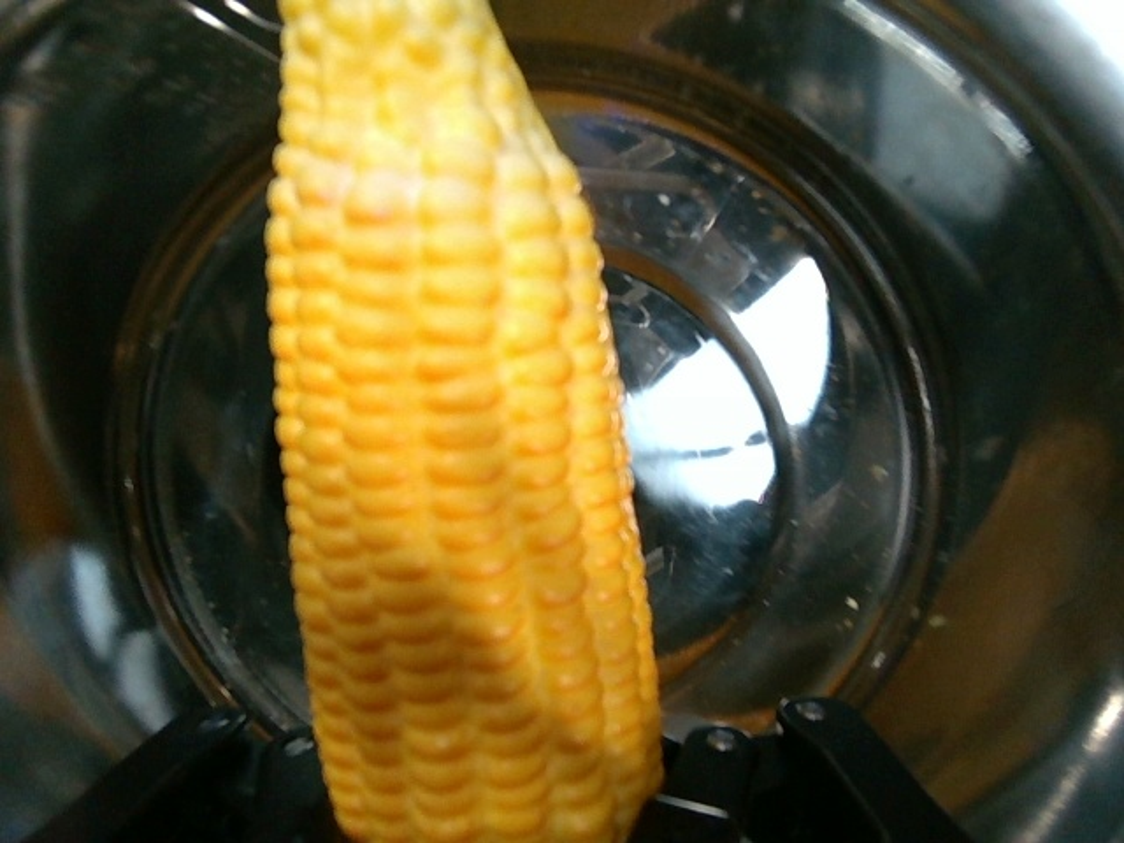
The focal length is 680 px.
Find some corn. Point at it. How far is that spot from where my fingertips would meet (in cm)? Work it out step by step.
Where the fingertips would meet: at (521, 671), depth ~ 16.4 cm
Corn: at (466, 543), depth ~ 8.2 cm
Ahead = object depth - fingertip depth = 8.2 - 16.4 = -8.2 cm
Right of the fingertips ~ -0.1 cm
Down from the fingertips ~ -4.5 cm
Total distance = sqrt(ahead**2 + right**2 + down**2) = sqrt((-8.2)**2 + (-0.1)**2 + (-4.5)**2) = 9.4 cm
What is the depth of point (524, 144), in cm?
9.0
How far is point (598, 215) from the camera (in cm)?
17.3
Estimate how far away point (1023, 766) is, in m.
0.145
